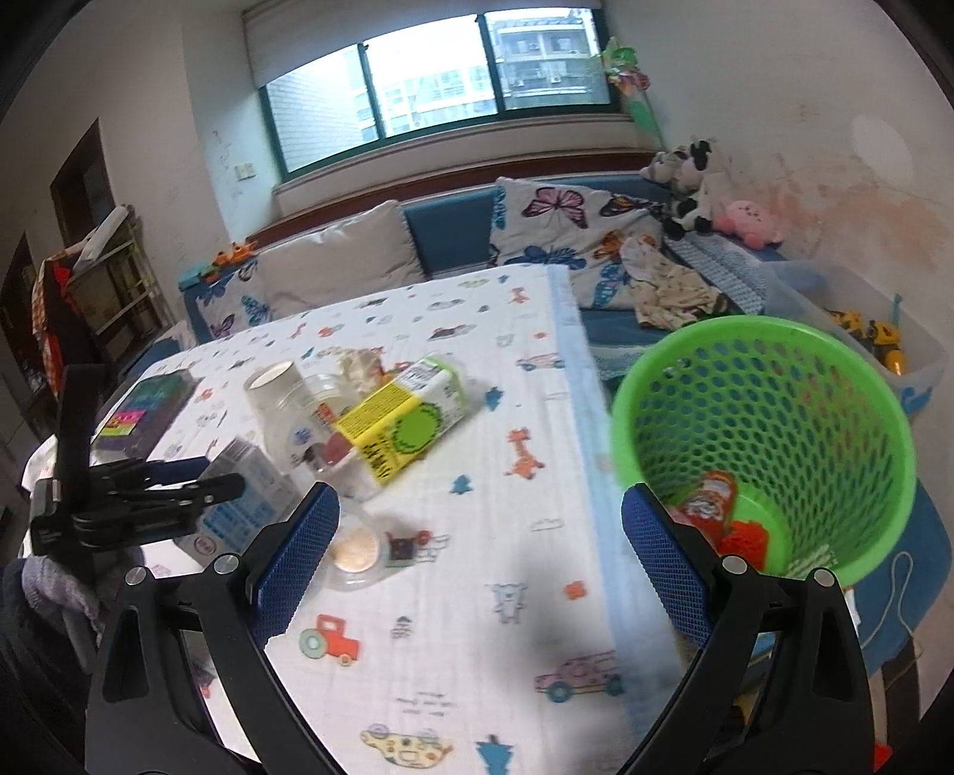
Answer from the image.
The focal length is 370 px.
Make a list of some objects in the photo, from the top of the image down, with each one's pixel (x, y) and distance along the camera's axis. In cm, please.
pink plush toy: [757, 227], 76.1 cm
butterfly print pillow: [583, 231], 106.7 cm
beige pillow: [373, 251], 113.7 cm
butterfly print pillow: [236, 303], 122.7 cm
yellow and green package: [400, 421], 26.4 cm
clear plastic jar: [296, 431], 24.3 cm
red bottle: [709, 508], 32.3 cm

